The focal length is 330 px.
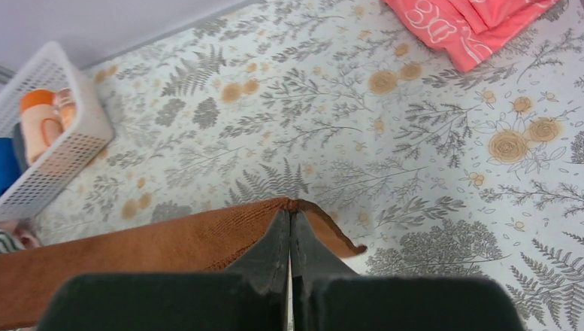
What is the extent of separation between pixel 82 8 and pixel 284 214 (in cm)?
73.4

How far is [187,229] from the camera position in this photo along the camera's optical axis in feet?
0.67

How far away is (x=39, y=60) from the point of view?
68.7 centimetres

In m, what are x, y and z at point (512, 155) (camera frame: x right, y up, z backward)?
(0.260, 0.012, -0.380)

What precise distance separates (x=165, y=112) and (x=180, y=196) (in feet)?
0.59

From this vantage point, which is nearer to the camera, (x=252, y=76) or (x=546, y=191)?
(x=546, y=191)

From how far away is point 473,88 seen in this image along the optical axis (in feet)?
1.38

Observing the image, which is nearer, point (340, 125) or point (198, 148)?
point (340, 125)

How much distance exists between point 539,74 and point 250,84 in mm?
412

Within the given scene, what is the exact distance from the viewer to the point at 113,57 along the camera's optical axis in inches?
29.82

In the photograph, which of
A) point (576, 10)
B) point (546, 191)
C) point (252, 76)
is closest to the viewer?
point (546, 191)

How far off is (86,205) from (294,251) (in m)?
0.70

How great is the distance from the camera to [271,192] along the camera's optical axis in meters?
0.49

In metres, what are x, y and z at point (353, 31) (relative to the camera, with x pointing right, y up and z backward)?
(0.097, 0.209, -0.516)

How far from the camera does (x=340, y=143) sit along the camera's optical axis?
1.549ft

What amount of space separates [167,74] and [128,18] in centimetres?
14.4

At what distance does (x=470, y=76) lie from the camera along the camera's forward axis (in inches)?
16.74

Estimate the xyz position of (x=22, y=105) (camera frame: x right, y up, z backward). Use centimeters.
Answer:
(-56.3, 12.4, -67.8)

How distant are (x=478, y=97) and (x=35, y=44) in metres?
0.89

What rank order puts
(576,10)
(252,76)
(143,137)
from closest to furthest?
1. (576,10)
2. (252,76)
3. (143,137)

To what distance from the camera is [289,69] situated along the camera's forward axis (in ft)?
1.79

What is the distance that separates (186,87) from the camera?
63.3 cm

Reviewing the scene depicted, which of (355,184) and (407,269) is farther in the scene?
(355,184)
